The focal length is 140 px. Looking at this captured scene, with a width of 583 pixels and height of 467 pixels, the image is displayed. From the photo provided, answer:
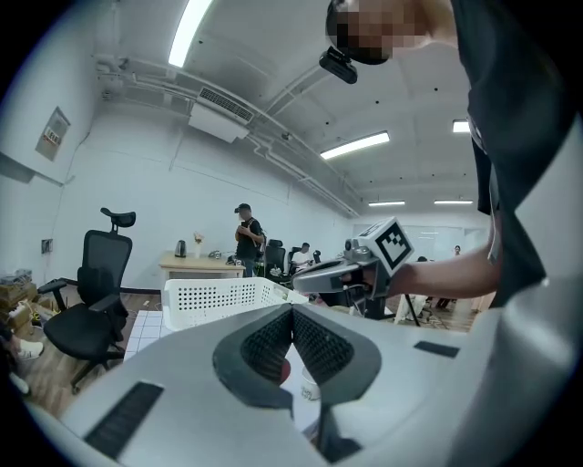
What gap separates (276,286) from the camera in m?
0.488

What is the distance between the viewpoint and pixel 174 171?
1743mm

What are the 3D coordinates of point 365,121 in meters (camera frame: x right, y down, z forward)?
(1.482, -2.238, 2.040)

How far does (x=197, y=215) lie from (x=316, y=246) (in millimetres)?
3344

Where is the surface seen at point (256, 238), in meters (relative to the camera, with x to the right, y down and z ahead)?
(-0.484, 0.040, 1.944)

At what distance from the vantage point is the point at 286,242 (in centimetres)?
343.7

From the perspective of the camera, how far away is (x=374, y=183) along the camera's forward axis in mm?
4313

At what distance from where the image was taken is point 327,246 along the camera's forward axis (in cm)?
473.2

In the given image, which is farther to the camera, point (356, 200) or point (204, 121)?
point (356, 200)

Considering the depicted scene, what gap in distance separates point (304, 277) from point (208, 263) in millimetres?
1745

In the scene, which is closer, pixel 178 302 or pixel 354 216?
pixel 178 302

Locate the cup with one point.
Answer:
(311,386)

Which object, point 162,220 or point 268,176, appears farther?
point 268,176

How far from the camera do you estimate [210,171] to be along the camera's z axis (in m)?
2.169

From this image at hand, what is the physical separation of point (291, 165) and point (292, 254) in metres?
2.156

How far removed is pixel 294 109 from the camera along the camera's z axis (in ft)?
6.827

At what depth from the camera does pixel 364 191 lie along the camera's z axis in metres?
4.971

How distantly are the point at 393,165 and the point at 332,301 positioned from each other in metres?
4.541
